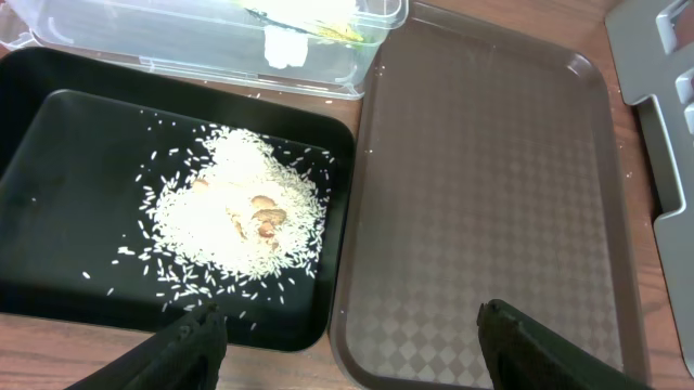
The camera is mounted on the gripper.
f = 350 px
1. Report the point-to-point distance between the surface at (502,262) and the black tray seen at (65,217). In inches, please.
14.6
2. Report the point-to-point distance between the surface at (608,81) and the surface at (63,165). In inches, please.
24.0
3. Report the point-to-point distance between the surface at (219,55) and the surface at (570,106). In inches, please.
15.8
